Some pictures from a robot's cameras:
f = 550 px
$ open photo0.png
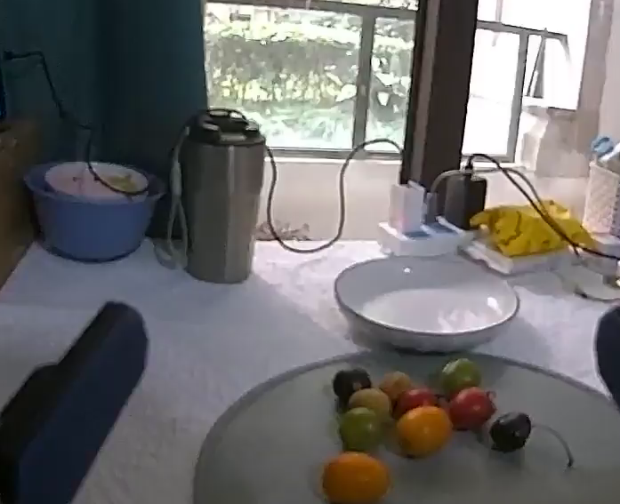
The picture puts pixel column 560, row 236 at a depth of 63 centimeters.
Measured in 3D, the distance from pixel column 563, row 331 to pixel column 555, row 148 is 206 centimeters.
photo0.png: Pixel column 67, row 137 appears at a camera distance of 66 centimeters.
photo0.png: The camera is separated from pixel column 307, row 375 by 43 centimeters.
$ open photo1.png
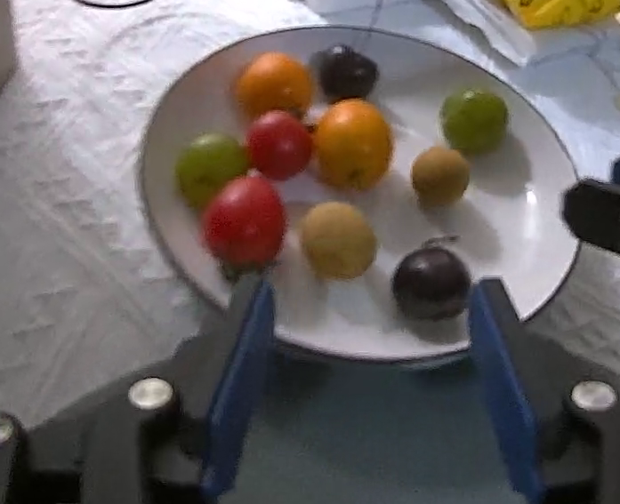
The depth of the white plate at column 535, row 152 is 23 centimeters.
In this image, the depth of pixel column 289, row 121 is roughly 21 centimeters.
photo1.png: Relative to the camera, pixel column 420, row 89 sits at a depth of 26 centimeters.
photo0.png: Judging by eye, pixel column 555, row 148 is 228 centimeters from the camera.
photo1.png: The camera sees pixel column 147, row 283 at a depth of 20 centimeters.
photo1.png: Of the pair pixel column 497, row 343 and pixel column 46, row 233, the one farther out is pixel column 46, row 233.
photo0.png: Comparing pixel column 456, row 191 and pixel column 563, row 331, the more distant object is pixel column 456, row 191.
